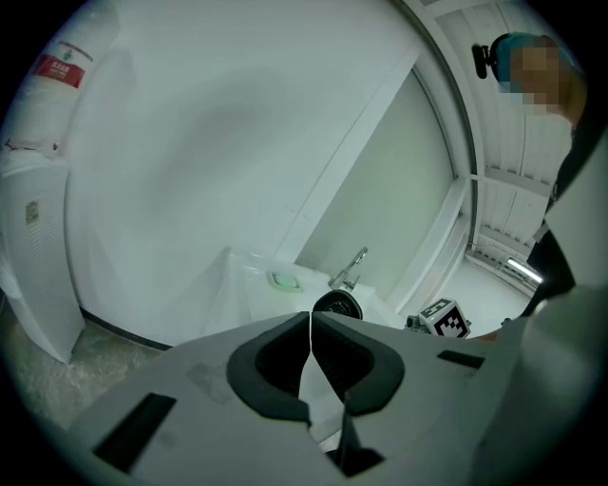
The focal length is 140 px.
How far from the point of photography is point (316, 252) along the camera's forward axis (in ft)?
2.624

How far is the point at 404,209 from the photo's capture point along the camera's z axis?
1023 mm

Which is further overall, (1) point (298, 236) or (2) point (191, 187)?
(1) point (298, 236)

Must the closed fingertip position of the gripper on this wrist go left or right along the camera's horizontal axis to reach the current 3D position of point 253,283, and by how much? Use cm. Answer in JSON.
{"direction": "left", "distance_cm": 17.2}

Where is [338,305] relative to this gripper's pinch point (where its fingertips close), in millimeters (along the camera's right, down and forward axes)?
(41, 39, 88)

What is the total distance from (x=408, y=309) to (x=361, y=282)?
1.945 m

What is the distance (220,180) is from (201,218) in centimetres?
13.2

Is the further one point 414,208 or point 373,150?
point 414,208

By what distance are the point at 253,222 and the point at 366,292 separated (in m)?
0.878

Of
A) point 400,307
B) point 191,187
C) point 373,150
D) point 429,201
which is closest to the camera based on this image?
point 191,187

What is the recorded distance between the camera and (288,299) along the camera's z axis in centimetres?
46.4

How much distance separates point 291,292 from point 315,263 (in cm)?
35.9

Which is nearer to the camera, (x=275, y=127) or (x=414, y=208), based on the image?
(x=275, y=127)

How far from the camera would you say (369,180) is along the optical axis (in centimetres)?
75.1

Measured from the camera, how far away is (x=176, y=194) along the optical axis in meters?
0.325

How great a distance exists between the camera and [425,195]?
1114 millimetres

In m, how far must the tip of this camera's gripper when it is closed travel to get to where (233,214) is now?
0.421

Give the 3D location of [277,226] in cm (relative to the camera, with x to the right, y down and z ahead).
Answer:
(-9.9, -5.7, 50.5)

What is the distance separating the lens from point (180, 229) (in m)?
0.368

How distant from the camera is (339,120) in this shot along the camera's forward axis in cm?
42.0

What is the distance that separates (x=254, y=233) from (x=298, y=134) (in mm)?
362

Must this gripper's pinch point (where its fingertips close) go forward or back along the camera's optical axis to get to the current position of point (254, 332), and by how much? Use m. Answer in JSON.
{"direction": "back", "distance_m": 0.036}

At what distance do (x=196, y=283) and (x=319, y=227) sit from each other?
0.613 metres

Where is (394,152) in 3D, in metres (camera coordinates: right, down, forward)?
(0.575, -0.583, 0.748)

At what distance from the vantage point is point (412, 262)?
154.3 centimetres

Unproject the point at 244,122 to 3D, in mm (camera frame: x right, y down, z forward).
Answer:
(-176, -346, 324)

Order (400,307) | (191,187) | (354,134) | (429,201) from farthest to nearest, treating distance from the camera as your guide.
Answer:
(400,307), (429,201), (354,134), (191,187)
